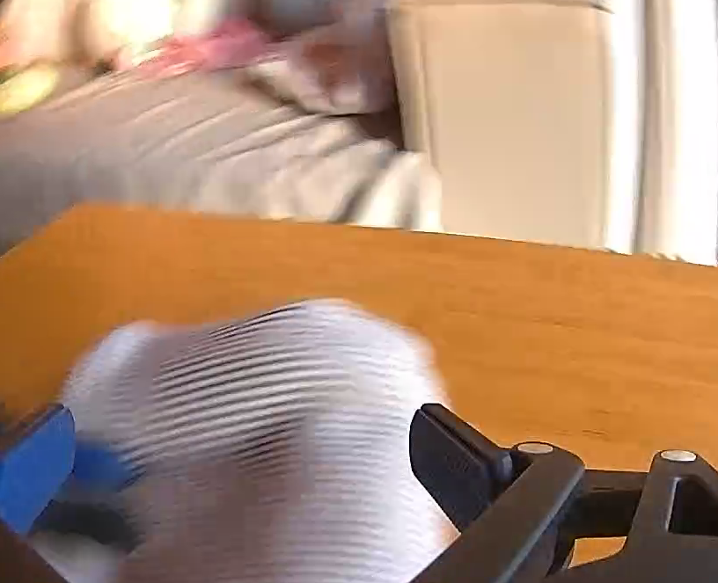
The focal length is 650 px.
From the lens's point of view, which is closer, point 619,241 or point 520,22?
point 520,22

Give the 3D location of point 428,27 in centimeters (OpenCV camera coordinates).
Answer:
(8.5, -28.8, 68.2)

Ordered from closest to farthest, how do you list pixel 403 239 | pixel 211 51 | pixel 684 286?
pixel 684 286
pixel 403 239
pixel 211 51

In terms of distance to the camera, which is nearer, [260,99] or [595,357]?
[595,357]

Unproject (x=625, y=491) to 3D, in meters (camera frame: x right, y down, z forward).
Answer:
(0.041, 0.030, 0.091)

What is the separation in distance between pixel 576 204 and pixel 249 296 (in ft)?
1.453

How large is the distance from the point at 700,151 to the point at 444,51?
54.7cm

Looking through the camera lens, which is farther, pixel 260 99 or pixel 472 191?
pixel 260 99

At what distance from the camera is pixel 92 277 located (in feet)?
1.575

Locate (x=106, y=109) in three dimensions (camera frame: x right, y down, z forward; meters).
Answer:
(-0.482, -0.356, 1.169)

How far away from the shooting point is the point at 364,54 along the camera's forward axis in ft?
2.687

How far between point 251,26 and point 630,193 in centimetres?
93.7

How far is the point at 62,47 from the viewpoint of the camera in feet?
5.524

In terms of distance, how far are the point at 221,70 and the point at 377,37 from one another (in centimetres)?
53.2

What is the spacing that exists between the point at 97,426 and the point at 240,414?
6.3cm

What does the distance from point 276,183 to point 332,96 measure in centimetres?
15.3

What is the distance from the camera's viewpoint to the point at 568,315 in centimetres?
37.9

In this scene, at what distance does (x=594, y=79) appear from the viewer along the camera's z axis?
628 mm

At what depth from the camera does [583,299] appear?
38.9 centimetres

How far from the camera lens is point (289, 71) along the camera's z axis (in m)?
0.970

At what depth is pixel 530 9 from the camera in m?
0.619

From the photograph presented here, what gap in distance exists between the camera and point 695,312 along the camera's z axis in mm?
361

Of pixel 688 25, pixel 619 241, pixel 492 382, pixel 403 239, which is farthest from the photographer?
pixel 688 25
